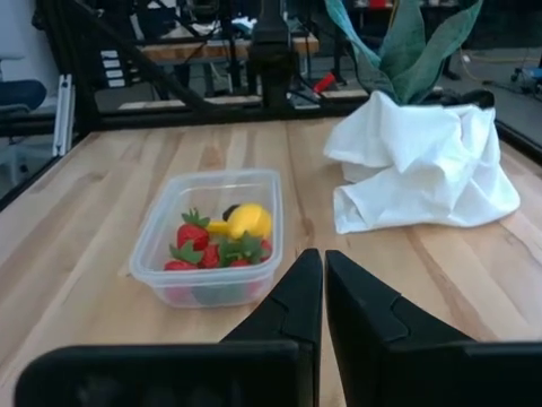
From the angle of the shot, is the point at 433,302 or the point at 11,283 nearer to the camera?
the point at 433,302

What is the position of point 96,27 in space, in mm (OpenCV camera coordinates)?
(-310, -313, 675)

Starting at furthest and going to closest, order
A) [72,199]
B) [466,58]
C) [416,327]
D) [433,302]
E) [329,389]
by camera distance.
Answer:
[466,58], [72,199], [433,302], [329,389], [416,327]

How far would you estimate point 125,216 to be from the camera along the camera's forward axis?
448 mm

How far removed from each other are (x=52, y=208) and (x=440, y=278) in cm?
45.5

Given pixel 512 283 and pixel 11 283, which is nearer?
pixel 512 283

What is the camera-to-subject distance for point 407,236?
0.373 metres

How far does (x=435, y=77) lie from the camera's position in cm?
40.4

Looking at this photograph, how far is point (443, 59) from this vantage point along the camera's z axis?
0.377 metres

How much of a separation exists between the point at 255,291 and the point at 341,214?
0.500 feet

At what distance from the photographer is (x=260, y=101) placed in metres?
0.739

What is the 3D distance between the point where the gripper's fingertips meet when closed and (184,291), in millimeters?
213

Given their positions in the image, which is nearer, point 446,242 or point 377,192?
point 446,242

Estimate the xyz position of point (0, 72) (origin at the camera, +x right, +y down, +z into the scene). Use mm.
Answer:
(-1814, -878, 2590)

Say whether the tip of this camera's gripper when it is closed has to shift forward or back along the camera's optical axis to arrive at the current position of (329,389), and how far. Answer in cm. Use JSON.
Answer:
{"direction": "forward", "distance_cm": 14.2}

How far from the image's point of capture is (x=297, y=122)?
680 mm

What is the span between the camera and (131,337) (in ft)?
0.974

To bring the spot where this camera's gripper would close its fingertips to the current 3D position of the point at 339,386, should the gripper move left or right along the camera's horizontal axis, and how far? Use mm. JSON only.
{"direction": "right", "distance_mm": 29}

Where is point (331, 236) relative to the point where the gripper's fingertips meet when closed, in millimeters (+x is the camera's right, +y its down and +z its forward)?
(46, 17, 277)

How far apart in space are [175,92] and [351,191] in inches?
17.63

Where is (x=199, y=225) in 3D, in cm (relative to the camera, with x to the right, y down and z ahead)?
(-7.0, 2.2, 37.1)

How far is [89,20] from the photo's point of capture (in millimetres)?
662

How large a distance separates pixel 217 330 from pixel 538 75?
4.062 metres

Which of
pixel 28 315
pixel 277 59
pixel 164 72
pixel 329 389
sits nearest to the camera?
pixel 329 389

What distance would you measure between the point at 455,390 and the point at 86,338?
1.049ft

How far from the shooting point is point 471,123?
15.45 inches

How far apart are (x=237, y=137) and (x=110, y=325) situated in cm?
40.2
